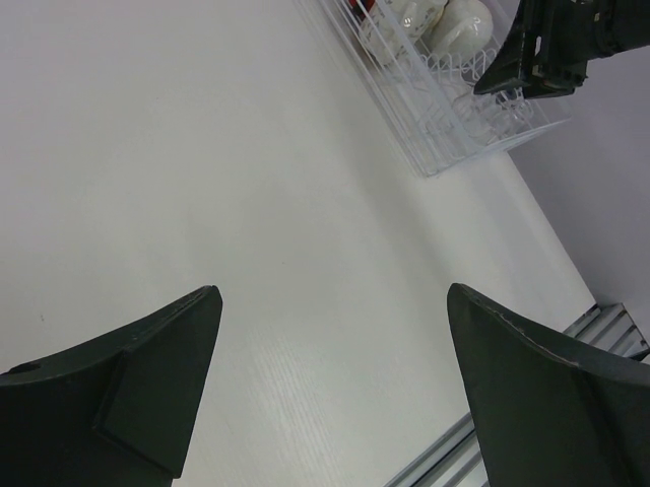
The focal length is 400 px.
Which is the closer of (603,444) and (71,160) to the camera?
(603,444)

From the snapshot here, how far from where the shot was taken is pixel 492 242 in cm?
62.0

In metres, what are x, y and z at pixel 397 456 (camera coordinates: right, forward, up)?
(0.071, 0.417, -0.225)

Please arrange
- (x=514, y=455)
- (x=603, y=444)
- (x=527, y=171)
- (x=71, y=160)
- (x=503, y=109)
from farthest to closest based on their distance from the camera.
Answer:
1. (x=527, y=171)
2. (x=503, y=109)
3. (x=71, y=160)
4. (x=514, y=455)
5. (x=603, y=444)

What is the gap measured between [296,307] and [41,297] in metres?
0.230

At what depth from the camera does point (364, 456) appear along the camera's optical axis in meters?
0.401

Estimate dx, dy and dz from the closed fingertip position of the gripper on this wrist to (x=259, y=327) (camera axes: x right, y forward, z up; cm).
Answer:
(-7.3, 25.3, -6.5)

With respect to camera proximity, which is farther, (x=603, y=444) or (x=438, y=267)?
(x=438, y=267)

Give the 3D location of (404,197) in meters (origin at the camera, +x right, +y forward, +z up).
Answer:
(0.107, 0.570, 0.067)

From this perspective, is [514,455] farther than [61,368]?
Yes

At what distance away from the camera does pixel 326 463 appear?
1.252 feet

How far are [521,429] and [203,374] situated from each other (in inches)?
3.76

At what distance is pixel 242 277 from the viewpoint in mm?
415

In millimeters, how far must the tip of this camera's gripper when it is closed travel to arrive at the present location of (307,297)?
294

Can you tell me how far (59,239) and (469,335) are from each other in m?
0.366

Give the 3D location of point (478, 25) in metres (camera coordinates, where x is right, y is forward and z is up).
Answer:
(0.247, 0.652, 0.363)

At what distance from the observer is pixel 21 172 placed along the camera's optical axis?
0.357 meters

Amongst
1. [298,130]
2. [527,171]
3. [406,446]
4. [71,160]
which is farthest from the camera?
[527,171]

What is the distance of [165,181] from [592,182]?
2.314 ft

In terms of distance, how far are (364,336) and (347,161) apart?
0.238 m

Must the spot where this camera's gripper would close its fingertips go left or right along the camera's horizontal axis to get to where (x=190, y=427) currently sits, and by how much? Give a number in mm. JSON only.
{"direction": "left", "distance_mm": 43}

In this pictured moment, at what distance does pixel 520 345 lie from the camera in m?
0.090

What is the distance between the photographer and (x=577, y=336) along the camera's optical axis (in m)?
0.633

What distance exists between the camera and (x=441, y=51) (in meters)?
0.673

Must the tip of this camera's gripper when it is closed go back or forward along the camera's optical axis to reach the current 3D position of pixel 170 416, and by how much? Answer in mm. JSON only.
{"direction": "back", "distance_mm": 44}

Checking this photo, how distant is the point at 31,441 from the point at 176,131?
0.434 m

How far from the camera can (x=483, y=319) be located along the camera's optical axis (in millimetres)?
112
